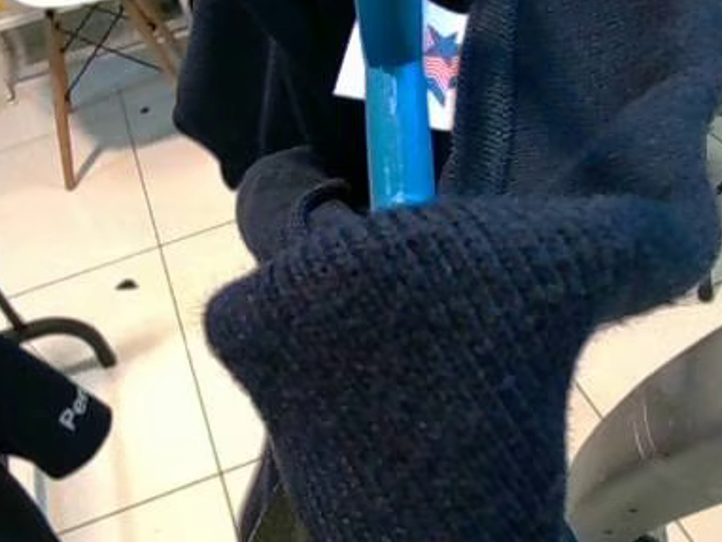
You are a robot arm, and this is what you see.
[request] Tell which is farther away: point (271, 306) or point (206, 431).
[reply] point (206, 431)
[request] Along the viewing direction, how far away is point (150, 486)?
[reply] approx. 42.5 inches
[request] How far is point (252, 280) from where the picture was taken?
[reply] approx. 2.4 inches
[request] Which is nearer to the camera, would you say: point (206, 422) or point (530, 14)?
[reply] point (530, 14)
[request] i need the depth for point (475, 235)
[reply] approx. 2.3 inches
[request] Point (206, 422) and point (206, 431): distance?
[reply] approx. 0.6 inches
